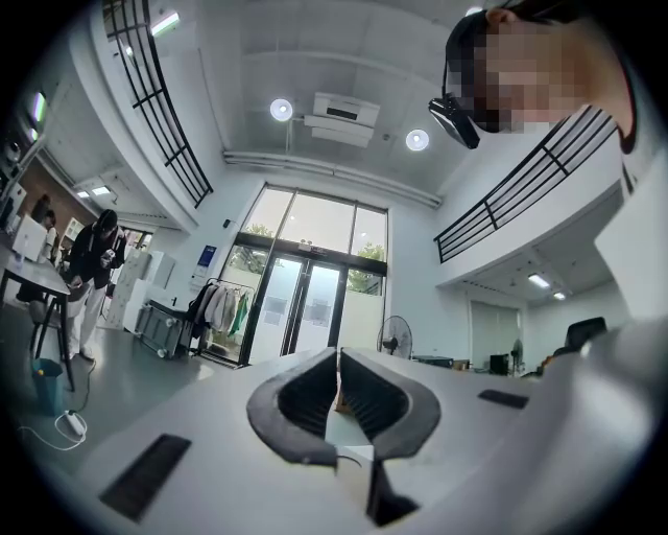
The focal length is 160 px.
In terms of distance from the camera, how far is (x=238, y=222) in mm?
3060

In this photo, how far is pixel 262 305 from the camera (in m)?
2.802

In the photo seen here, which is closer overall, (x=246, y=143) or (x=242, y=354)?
(x=242, y=354)

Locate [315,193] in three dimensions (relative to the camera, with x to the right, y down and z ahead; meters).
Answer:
(-0.520, -1.962, 3.915)

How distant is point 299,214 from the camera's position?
363.1cm

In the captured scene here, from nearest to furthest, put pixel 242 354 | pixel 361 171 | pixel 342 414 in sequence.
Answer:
pixel 342 414 < pixel 242 354 < pixel 361 171

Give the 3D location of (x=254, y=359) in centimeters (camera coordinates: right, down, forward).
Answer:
(-147.1, 166.7, 243.1)

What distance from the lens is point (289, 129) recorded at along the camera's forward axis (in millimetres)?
2915

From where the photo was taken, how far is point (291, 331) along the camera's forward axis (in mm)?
2725

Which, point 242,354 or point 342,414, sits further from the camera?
point 242,354

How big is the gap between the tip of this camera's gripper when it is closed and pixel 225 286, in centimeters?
304.6

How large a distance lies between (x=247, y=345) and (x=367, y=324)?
2300mm

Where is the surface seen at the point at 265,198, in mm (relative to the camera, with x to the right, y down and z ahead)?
(-1799, -1808, 3674)

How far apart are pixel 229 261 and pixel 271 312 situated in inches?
56.67

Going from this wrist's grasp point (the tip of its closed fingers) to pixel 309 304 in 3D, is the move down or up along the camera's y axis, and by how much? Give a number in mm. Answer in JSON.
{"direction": "down", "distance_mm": 652}

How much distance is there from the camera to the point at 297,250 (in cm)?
320.9

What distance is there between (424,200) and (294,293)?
4037mm

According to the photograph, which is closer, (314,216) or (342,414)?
(342,414)

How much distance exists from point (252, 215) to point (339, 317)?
10.061 feet

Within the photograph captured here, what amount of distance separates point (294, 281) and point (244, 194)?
245.3cm

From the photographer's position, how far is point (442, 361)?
6.280 feet

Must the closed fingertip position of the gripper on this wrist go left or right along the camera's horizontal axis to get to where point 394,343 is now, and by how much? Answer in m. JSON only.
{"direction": "right", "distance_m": 0.798}

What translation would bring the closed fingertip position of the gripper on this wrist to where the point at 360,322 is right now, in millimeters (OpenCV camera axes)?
(484, 1012, 2859)

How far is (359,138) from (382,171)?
1438mm

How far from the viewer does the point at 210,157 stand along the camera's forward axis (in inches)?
108.24

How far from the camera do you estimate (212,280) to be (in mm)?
2530

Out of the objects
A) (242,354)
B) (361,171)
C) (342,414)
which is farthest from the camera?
(361,171)
